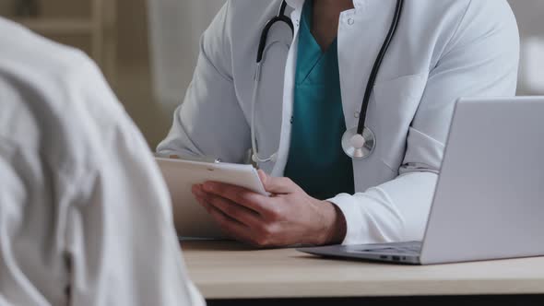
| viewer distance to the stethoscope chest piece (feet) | 6 |
